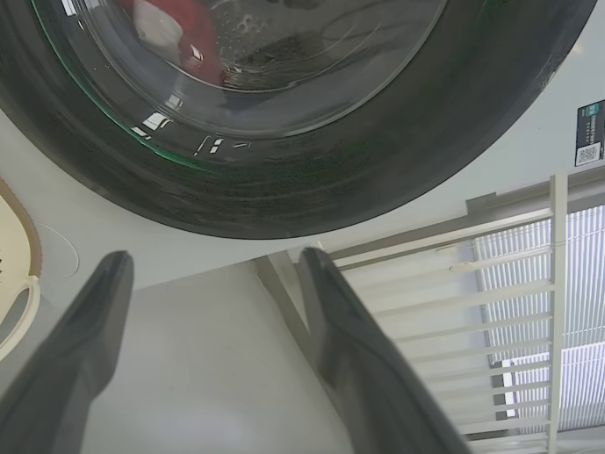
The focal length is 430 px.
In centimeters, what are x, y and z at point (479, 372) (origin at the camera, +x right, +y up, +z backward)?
(93.4, -78.5, -249.7)

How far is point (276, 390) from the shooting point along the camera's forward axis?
1514 millimetres

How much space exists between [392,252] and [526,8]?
1.649 metres

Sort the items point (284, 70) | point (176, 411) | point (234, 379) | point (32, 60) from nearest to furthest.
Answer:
point (32, 60) < point (284, 70) < point (176, 411) < point (234, 379)

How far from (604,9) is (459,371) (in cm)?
238.0

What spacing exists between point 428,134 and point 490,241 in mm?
1639

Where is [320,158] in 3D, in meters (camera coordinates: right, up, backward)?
(0.016, 0.064, -0.412)

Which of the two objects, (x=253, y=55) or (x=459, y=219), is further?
(x=459, y=219)

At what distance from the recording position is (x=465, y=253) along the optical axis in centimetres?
194.0

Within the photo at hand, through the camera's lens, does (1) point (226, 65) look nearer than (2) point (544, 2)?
No

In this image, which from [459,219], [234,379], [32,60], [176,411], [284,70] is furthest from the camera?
[459,219]

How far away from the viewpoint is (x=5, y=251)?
0.433 meters

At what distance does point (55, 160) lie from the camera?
0.379m

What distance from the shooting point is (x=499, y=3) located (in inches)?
13.37

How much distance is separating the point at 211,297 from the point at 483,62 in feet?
3.332

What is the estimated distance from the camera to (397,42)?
0.400 meters

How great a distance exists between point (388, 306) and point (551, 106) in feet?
5.826

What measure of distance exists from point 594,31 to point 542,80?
0.284 ft

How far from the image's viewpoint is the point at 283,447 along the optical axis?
141.2 cm

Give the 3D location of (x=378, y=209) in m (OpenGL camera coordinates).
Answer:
(0.071, 0.016, -0.428)

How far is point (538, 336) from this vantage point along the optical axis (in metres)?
2.295

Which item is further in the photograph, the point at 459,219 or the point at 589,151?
the point at 459,219

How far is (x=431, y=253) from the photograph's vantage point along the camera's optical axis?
1941 mm
